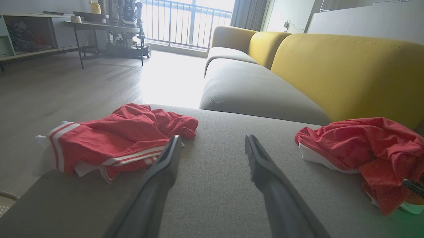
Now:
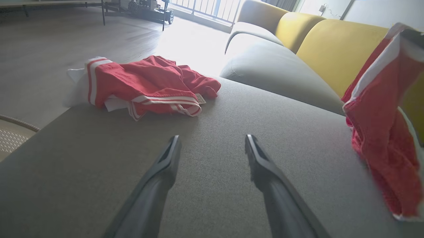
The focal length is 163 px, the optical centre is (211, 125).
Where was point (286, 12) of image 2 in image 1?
[255, 32]
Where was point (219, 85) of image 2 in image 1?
[196, 123]
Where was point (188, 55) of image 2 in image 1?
[168, 88]
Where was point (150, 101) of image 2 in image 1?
[121, 163]
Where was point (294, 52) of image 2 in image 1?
[269, 68]
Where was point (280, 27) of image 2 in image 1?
[252, 47]
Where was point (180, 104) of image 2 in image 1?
[155, 156]
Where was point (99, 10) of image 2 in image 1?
[77, 55]
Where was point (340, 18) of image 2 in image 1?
[304, 31]
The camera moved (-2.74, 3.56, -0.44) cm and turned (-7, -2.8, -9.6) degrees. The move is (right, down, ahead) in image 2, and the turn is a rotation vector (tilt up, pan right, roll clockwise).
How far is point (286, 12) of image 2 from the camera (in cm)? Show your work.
In image 1: (255, 32)
Lens distortion: too large to triangulate
Estimated depth ≈ 231.3 cm
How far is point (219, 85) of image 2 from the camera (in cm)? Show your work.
In image 1: (196, 123)
Lens distortion: small
Without the rotation = (196, 123) rotated by (7, 2.8, 9.6) degrees = (206, 101)
Disparity in y = 101 − 85 = 16 px
Pixels from centre = 101 − 125 = -24 px
Depth = (focal length × move down − pixels from centre × move ahead) / disparity = (163 × 3.56 − (-24) × (-0.44)) / 16 = (580.28 − 10.56) / 16 = 569.72 / 16 = 35.6 cm
